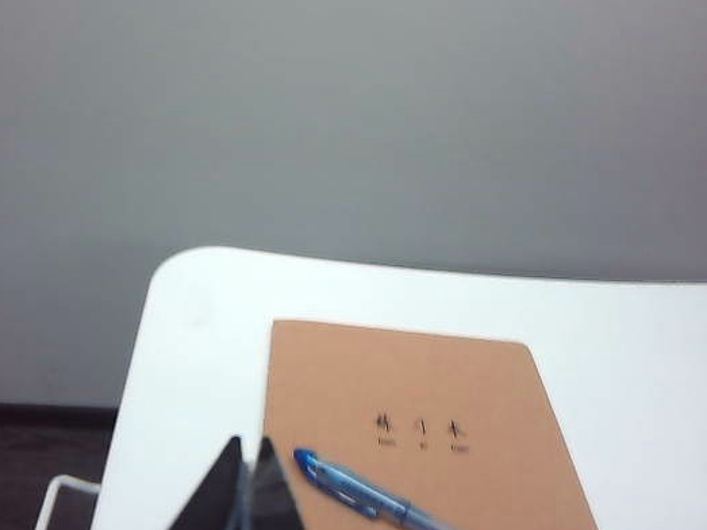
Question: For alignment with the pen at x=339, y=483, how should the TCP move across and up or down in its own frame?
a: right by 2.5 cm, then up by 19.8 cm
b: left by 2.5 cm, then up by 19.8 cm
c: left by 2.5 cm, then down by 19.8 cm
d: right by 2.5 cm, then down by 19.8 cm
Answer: d: right by 2.5 cm, then down by 19.8 cm

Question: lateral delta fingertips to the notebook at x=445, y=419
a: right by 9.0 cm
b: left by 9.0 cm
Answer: a: right by 9.0 cm

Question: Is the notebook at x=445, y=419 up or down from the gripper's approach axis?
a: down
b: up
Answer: a: down

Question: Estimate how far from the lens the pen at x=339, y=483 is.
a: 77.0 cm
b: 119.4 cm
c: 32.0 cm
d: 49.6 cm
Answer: c: 32.0 cm

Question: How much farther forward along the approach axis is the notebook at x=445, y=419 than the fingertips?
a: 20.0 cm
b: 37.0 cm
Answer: a: 20.0 cm

